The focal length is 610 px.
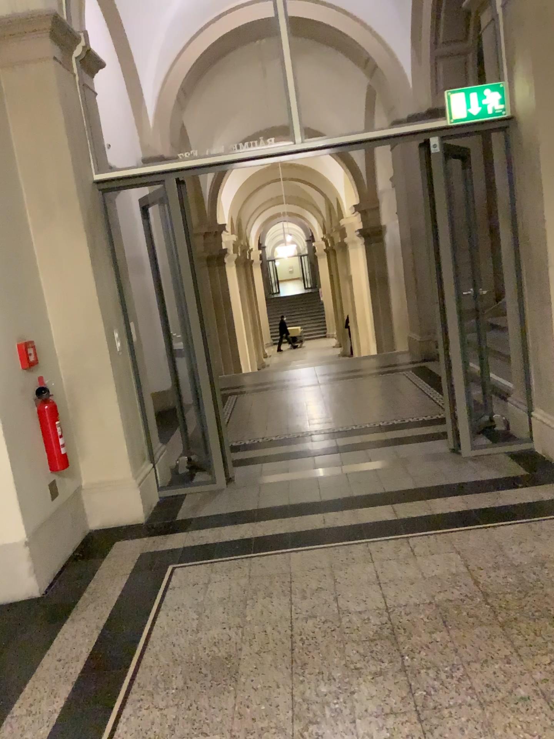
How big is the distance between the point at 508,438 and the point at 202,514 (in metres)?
2.21

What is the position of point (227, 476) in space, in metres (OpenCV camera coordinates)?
(-0.35, 0.83, 4.45)

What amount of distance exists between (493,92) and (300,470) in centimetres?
278

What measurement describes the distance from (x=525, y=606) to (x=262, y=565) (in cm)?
123

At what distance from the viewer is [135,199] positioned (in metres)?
4.36

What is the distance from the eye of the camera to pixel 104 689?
2268 millimetres

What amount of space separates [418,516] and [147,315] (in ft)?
8.43

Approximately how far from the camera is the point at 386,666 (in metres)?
2.16

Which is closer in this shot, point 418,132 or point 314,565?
point 314,565

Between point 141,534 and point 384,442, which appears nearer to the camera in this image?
point 141,534

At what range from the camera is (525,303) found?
4.02 metres

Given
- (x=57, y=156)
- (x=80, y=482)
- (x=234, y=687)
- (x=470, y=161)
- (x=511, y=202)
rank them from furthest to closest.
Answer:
(x=470, y=161) → (x=511, y=202) → (x=80, y=482) → (x=57, y=156) → (x=234, y=687)

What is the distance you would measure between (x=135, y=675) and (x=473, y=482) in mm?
2253

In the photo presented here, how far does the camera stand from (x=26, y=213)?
11.5 feet

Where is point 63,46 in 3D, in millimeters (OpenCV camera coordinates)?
(-1223, -1815, 3531)

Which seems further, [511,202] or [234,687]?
[511,202]

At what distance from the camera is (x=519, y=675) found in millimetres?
2045

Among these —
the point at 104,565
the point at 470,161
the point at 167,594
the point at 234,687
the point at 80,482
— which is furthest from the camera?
the point at 470,161

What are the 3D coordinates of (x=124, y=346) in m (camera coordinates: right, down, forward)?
(-0.99, -0.10, 3.99)

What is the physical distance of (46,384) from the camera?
3.47 metres

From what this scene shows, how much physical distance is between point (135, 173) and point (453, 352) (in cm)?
238

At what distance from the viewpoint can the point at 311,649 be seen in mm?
2314

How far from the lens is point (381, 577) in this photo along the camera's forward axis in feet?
9.10
